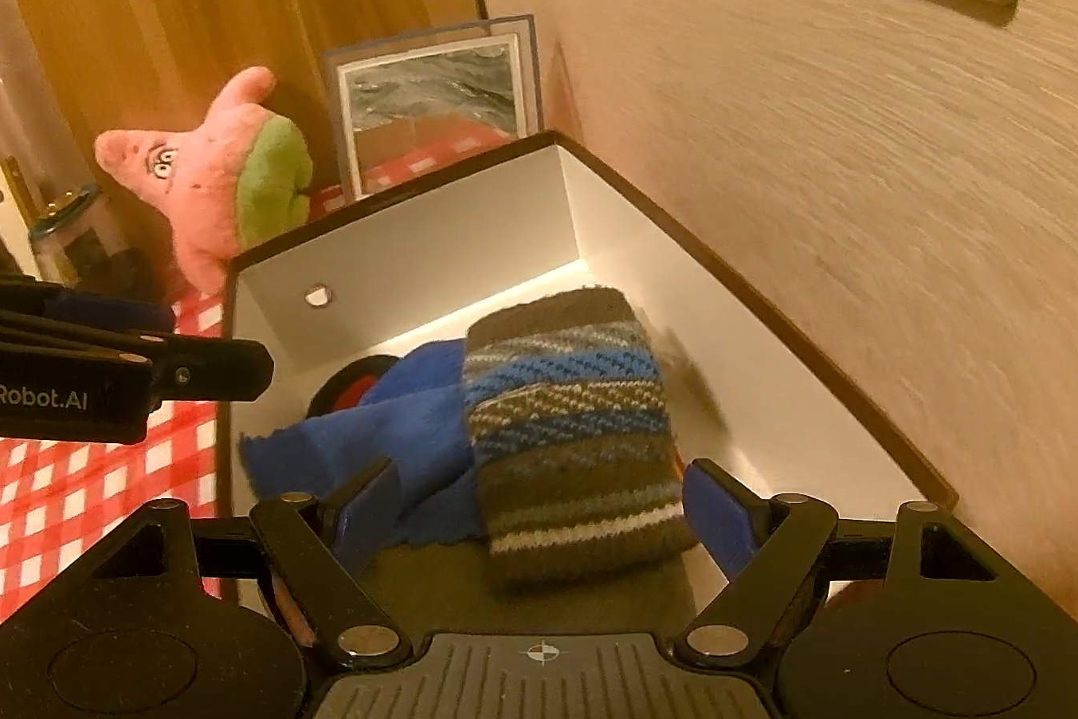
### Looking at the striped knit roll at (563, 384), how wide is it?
Looks like 87 mm.

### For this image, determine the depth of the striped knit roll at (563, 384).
The camera is 267 mm from the striped knit roll at (563, 384).

